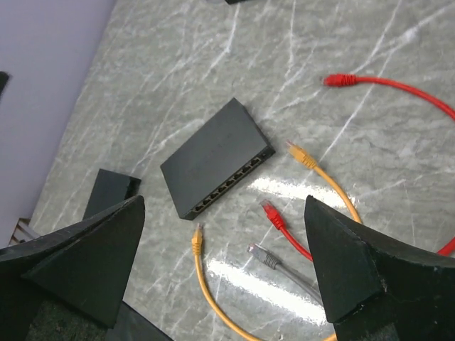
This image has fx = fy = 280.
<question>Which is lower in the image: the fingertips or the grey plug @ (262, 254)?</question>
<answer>The grey plug @ (262, 254).</answer>
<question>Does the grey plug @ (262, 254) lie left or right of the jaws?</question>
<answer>Right.</answer>
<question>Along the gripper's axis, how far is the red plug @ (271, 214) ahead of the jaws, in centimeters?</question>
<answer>8.9 centimeters.</answer>
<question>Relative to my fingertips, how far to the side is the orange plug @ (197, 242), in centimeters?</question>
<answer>Left: 4.2 centimeters.</answer>
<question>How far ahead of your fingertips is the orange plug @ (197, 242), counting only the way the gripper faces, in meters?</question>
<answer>0.083 meters.</answer>
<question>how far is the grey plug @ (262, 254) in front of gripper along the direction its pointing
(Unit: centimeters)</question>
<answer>5.1 centimeters.</answer>
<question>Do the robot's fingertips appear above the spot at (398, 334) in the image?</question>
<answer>Yes.</answer>
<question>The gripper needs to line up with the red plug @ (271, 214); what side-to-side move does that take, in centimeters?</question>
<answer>Right: 5.0 centimeters.</answer>
